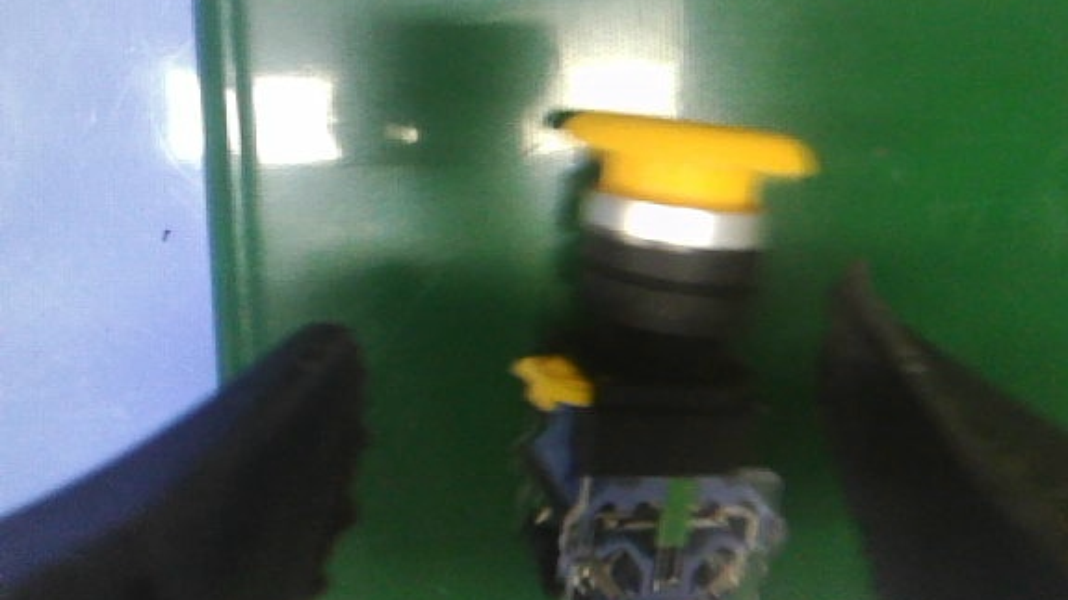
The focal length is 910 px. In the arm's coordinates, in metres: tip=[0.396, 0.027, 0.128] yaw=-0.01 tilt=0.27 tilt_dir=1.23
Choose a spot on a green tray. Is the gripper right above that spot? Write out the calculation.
Green tray: pixel (951, 4)
Where the gripper would land: (579, 387)
Gap right in the picture ≈ 0.062 m
Gap up in the picture ≈ 0.060 m
Picture right, in the arm's axes = (cos(yaw), sin(yaw)) = (cos(-0.01), sin(-0.01)) = (1.000, -0.010)
Picture up, in the arm's axes = (-sin(yaw), cos(yaw)) = (0.010, 1.000)
Move = gap right · picture right + gap up · picture up = 0.062 · (1.000, -0.010) + 0.060 · (0.010, 1.000) = (0.063, 0.059) m
Target = tip + move = (0.396, 0.027) + (0.063, 0.059) = (0.459, 0.086) m
Length of the move = √(0.063² + 0.059²) = 0.086 m
Lined up (within 0.02 m)? 0.086 ≥ 0.02, so no
